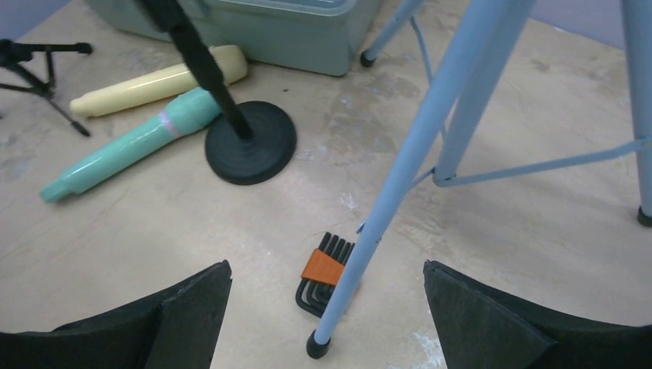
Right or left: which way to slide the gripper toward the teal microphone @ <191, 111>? Left
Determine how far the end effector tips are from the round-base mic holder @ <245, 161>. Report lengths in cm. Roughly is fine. About 25 cm
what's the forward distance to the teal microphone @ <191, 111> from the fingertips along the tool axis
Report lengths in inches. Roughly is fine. About 10 in
